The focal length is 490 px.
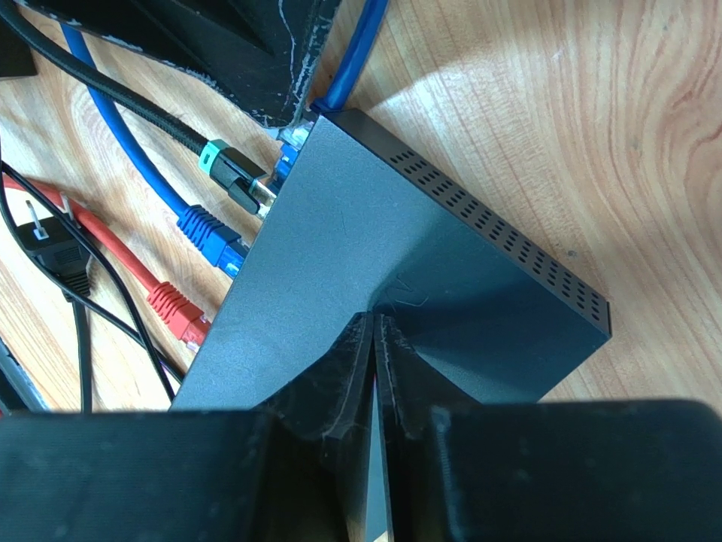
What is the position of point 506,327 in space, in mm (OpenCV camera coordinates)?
(41, 16, 133)

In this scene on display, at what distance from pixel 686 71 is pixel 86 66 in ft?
0.603

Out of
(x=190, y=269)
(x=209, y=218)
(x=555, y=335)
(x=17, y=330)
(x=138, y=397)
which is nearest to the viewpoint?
(x=555, y=335)

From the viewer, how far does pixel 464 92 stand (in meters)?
0.141

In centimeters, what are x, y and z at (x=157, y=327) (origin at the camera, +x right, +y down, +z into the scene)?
(-9.7, 2.7, 23.5)

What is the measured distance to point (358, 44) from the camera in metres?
0.144

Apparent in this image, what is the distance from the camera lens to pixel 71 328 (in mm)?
264

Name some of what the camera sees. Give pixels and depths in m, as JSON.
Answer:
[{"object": "switch", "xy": [381, 226], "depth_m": 0.138}]

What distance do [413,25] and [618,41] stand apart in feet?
0.184

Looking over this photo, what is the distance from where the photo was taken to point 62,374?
0.283 m

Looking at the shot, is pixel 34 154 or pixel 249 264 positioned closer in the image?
pixel 249 264

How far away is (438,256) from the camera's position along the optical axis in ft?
0.440

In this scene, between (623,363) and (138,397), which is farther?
(138,397)

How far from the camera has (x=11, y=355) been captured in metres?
0.298

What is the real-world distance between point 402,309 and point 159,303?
0.112 m

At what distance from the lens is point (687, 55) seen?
116 mm

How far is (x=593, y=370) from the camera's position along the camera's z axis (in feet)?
0.505
